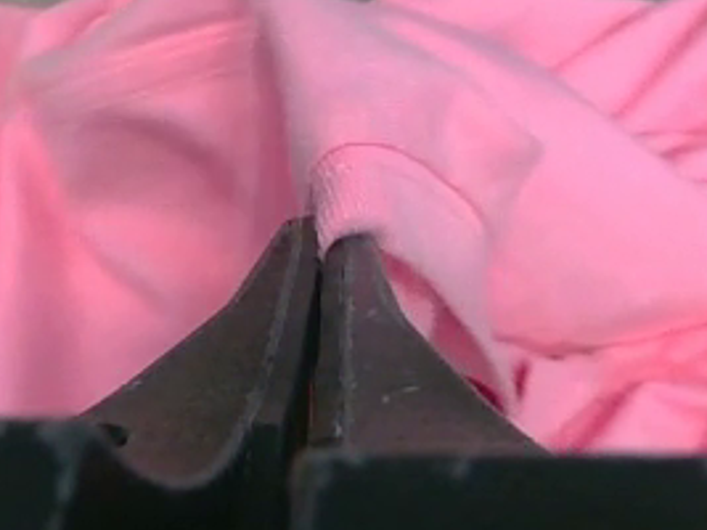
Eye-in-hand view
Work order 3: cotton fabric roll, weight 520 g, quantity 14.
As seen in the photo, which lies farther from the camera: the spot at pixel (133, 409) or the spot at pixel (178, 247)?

the spot at pixel (178, 247)

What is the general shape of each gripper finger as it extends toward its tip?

Each finger has a tapered shape that narrows toward its tip.

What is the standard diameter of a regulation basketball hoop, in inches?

18 inches

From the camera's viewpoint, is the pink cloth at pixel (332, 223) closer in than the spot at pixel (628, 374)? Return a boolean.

true

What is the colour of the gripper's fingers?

The gripper's fingers are dark grey.

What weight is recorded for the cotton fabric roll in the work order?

520 g

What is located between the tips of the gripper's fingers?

A folded edge of the fabric is between the tips of the gripper's fingers.

